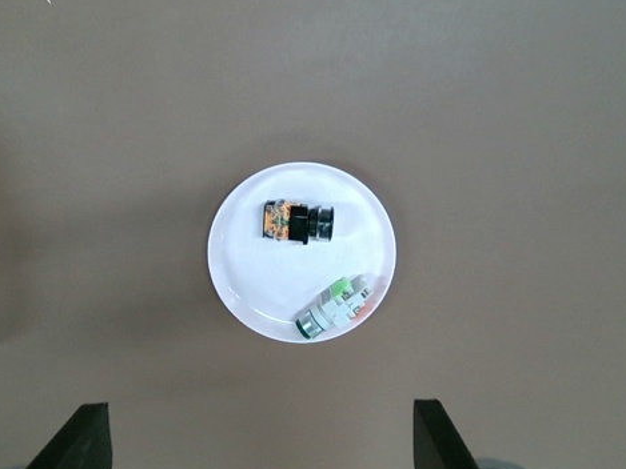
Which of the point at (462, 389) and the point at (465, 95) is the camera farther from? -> point at (462, 389)
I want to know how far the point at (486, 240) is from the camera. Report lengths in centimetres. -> 52.6
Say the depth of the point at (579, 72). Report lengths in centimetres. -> 48.8
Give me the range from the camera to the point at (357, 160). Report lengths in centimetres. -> 50.4
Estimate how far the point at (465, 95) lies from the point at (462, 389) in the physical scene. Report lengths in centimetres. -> 31.1
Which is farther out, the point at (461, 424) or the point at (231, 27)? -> point at (461, 424)
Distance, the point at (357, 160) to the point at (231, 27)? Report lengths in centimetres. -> 17.1
